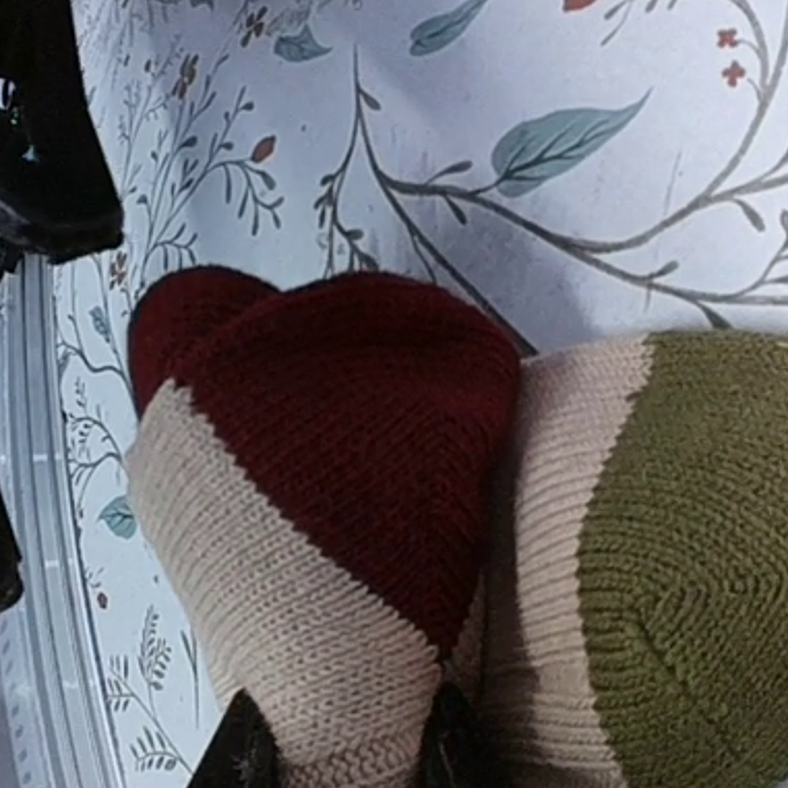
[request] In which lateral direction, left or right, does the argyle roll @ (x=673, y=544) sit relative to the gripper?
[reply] Pretty sure it's right.
